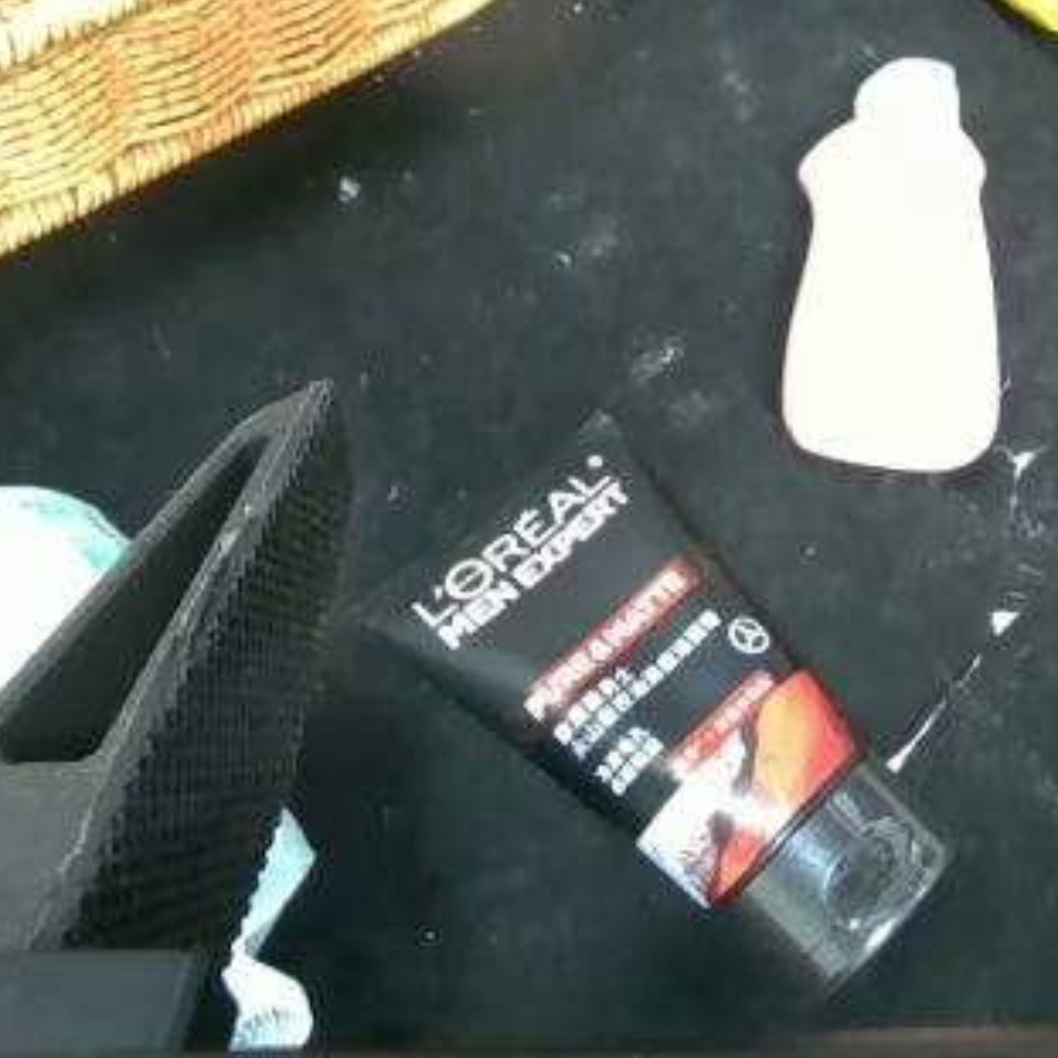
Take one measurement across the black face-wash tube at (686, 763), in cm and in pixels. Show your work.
Real size ≈ 12.1 cm
Edges: (489, 521), (852, 967)
Size in pixels = √((852 - 489)² + (967 - 521)²) = 575 px
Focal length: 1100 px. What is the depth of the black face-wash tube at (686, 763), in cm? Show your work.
Distance from the camera = focal length × real size / size in pixels = 1100 × 12.1 / 575 = 23.1 cm
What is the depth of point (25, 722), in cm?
7.6
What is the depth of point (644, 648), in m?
0.23
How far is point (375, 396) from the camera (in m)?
0.26
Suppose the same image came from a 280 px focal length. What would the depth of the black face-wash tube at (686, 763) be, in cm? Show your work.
Distance from the camera = focal length × real size / size in pixels = 280 × 12.1 / 575 = 5.9 cm
